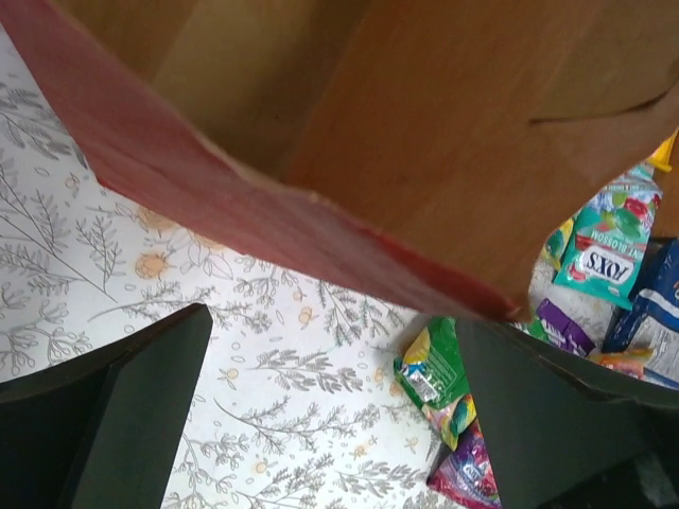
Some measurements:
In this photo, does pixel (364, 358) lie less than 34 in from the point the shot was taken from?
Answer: yes
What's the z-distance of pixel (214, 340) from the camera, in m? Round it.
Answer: ~0.32 m
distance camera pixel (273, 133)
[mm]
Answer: ~325 mm
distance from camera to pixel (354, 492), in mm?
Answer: ~395 mm
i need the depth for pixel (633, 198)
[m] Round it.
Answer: ~0.50 m
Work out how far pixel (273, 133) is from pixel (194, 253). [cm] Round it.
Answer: ~11 cm
